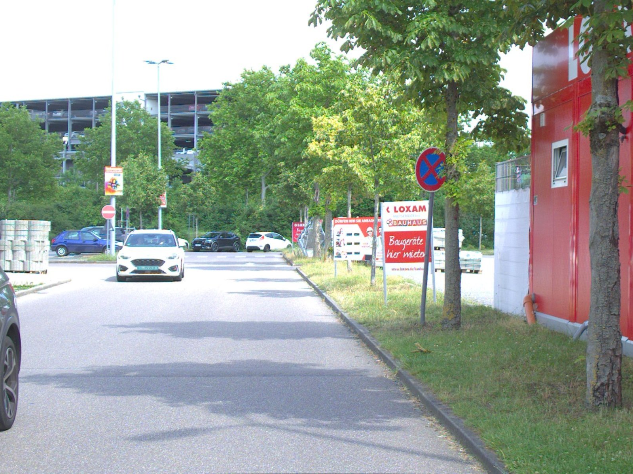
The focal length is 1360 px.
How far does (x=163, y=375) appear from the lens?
13.9 metres

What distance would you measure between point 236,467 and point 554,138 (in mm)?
9478

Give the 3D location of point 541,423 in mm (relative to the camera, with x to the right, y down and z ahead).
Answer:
(1598, 1313, 9619)

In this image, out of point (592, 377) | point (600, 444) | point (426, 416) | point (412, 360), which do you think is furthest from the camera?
point (412, 360)

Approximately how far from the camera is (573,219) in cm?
1583

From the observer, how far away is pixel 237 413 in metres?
11.2

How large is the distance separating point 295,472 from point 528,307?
406 inches

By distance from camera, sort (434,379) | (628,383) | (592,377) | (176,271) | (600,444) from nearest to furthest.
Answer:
1. (600,444)
2. (628,383)
3. (592,377)
4. (434,379)
5. (176,271)

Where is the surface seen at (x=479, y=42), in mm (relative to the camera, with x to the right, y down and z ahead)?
(2057, -2439, 17126)

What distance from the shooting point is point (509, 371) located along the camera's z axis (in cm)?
1253

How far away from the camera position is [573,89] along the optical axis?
51.9ft

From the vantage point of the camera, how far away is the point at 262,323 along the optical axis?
21.4 meters

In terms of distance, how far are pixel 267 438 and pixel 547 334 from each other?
6413mm

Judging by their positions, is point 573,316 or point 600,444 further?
point 573,316

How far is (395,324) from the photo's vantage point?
19313 mm

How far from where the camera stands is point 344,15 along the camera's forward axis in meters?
16.8

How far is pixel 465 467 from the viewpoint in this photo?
28.7 feet

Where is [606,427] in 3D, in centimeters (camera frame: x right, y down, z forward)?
(193, 126, 904)

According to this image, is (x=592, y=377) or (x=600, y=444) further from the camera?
(x=592, y=377)

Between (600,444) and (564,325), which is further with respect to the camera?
(564,325)

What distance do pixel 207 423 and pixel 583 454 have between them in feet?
11.7

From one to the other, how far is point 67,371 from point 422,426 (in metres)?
5.19

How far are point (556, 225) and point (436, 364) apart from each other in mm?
3891
